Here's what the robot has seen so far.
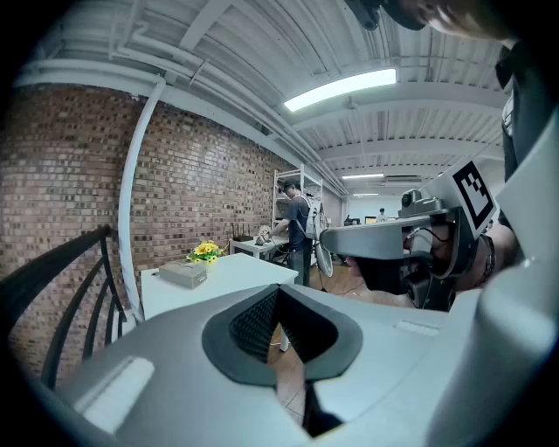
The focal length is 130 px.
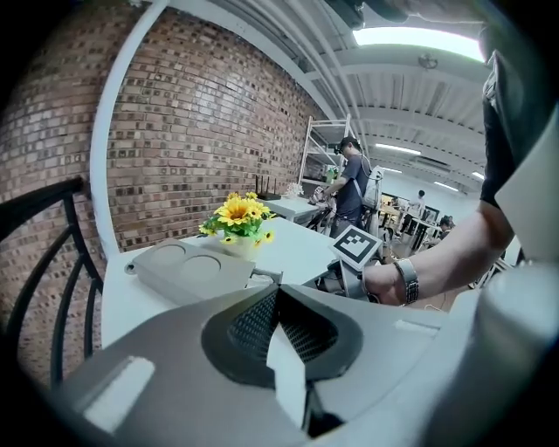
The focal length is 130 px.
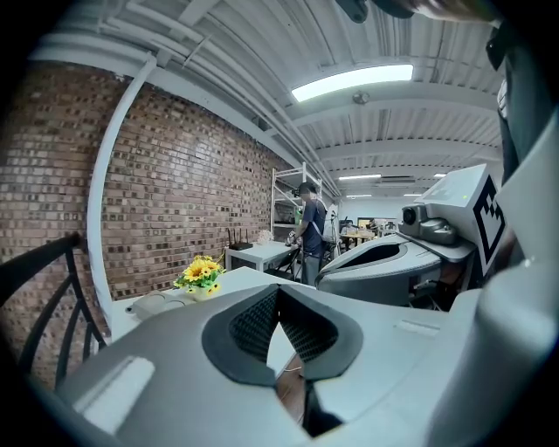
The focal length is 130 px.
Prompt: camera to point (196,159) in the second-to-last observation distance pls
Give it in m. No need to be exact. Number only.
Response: 0.9

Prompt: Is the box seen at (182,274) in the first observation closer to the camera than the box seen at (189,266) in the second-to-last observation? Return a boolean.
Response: False

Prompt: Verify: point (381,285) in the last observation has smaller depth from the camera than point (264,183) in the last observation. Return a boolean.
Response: True

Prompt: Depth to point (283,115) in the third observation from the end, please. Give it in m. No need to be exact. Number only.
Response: 2.0

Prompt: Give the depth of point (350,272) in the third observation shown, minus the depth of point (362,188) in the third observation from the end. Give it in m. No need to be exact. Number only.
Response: -4.6

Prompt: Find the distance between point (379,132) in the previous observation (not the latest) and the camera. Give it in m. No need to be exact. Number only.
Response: 3.0

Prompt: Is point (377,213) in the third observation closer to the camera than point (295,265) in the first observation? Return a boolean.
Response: False

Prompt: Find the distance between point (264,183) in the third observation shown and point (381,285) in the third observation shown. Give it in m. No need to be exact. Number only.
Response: 2.2

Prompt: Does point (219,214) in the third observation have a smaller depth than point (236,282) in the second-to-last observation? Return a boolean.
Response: False

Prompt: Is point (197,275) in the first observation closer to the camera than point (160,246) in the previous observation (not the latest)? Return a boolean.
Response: False

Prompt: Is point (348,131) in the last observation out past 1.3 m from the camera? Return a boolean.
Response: True

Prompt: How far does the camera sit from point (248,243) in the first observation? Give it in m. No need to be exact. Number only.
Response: 1.6

